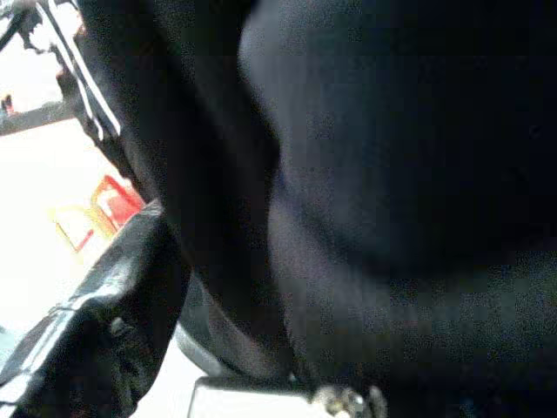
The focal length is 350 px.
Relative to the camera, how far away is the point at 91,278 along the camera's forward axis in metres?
0.06

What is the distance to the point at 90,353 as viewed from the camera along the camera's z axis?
0.189 ft

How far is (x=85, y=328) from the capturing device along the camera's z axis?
57 mm

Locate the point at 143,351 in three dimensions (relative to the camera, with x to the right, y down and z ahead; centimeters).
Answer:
(-2.5, 2.7, 6.4)

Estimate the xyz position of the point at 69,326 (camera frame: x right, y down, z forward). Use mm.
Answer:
(-33, 19, 56)

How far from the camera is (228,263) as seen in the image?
69 mm

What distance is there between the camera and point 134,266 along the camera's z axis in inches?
2.51

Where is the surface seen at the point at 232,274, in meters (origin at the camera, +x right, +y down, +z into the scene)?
(-0.009, 0.014, 0.070)

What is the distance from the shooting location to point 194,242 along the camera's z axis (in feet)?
0.21

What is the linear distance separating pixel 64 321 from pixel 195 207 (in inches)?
1.08

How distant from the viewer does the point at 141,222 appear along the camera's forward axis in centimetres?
7.2

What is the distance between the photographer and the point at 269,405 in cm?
5.4

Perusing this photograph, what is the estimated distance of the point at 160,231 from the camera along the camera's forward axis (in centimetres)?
7.1
